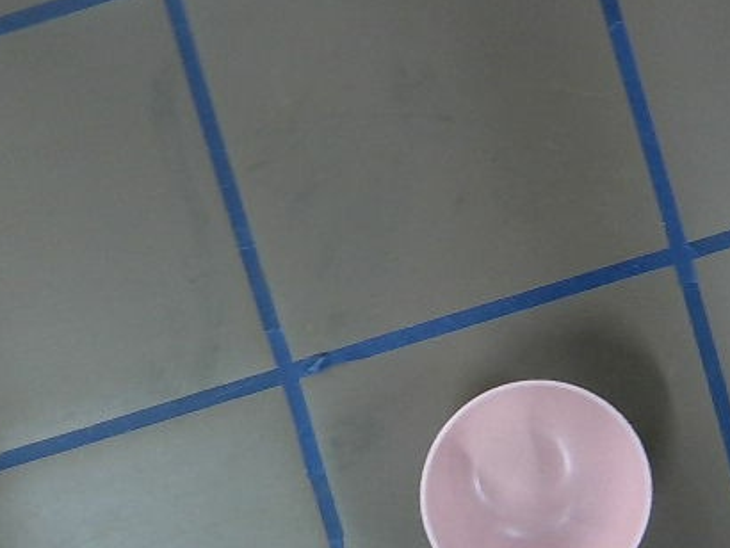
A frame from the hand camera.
Based on this photo, what's the distance between point <590, 468> and point <70, 178> (centimeters)? Leave out the unit.
33.6

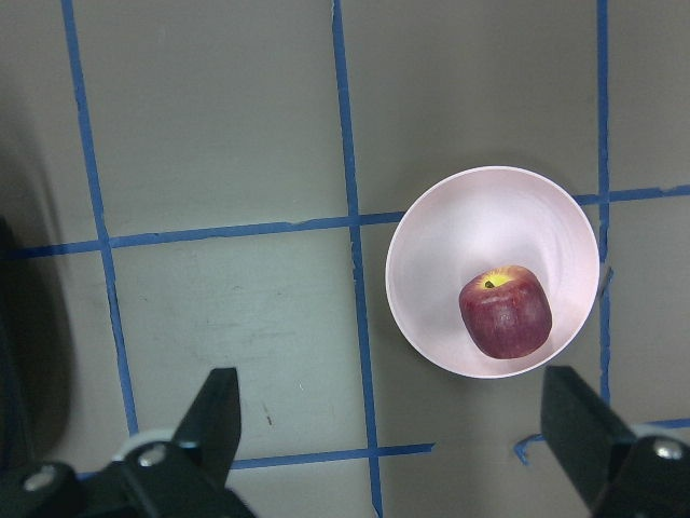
Based on this photo, what's the distance between point <31, 427> and point <337, 216> (centimeters)? Leave out the unit.
37.3

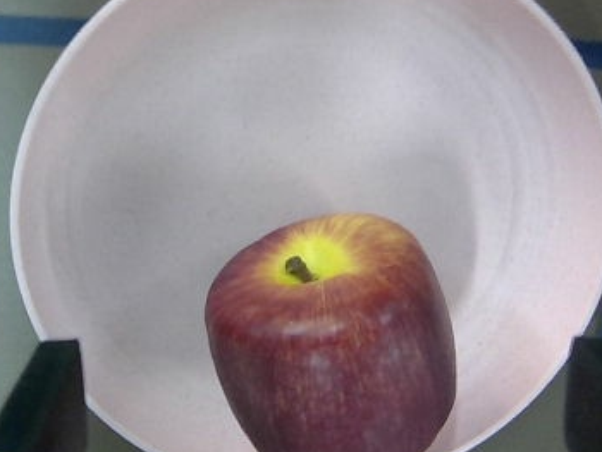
Based on this photo, what's the distance between point <238, 401> and point <360, 165> (centimeters)? Leave out the unit.
9.2

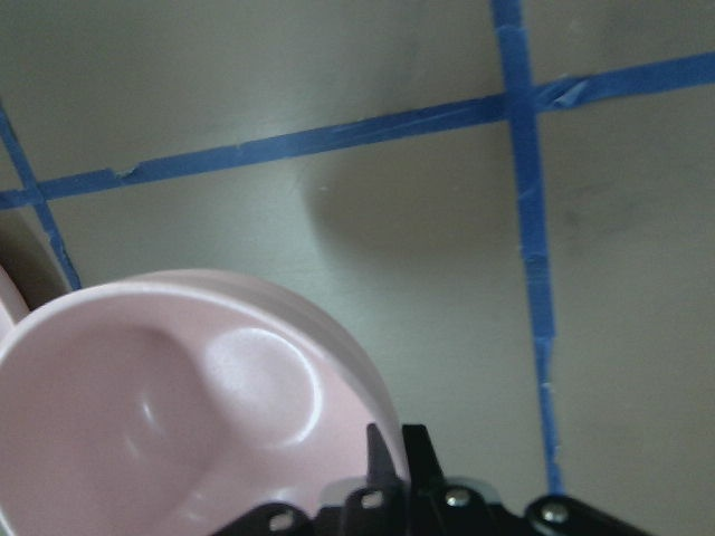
Based on this photo, what's the distance between point <528, 438> and point <562, 284> (centimeters)? Leave out the unit.
8.5

